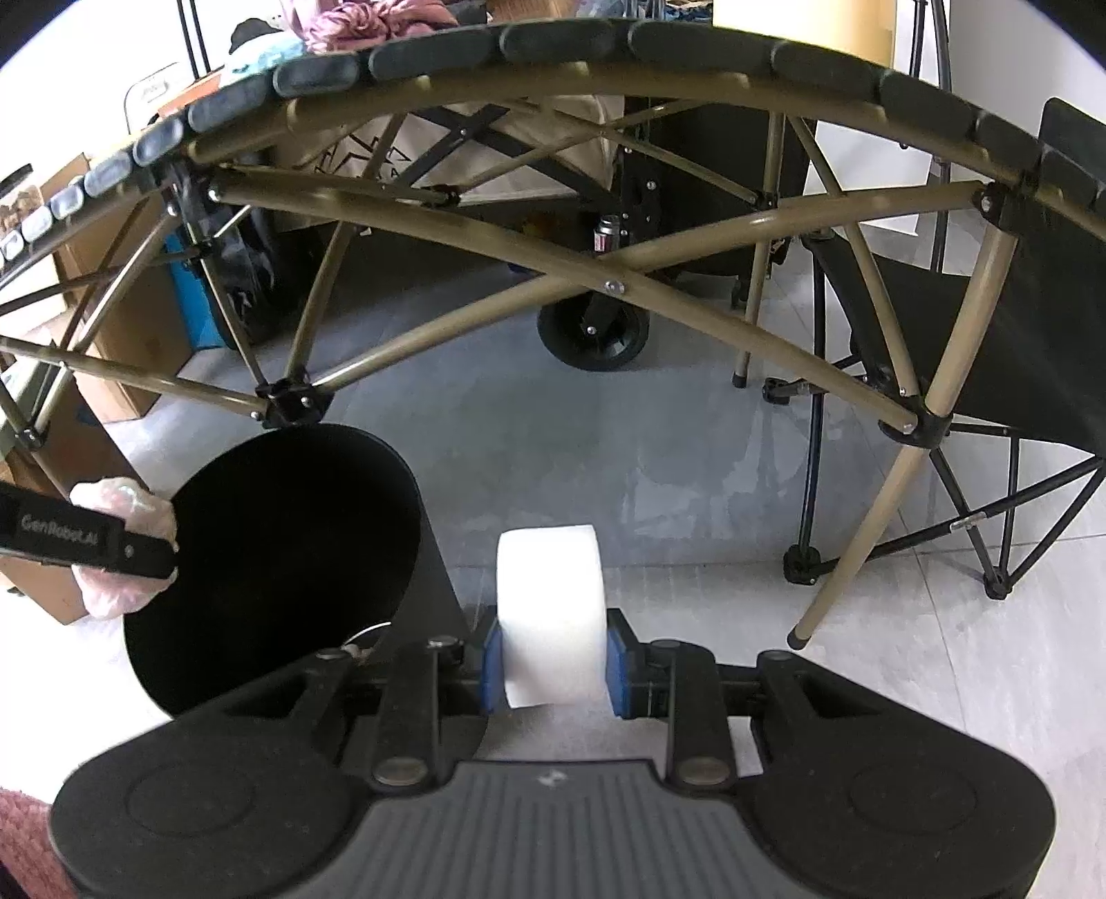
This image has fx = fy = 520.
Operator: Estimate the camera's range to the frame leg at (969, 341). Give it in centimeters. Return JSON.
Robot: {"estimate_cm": 20.4}
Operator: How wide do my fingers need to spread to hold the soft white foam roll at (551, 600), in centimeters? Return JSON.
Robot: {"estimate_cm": 2.6}
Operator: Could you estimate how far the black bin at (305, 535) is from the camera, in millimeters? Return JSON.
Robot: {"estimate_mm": 391}
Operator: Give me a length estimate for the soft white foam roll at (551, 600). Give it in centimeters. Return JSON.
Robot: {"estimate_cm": 4.8}
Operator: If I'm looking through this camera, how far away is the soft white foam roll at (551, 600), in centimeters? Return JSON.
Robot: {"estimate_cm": 12.7}
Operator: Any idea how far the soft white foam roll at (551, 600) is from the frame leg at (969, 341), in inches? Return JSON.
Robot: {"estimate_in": 10.4}
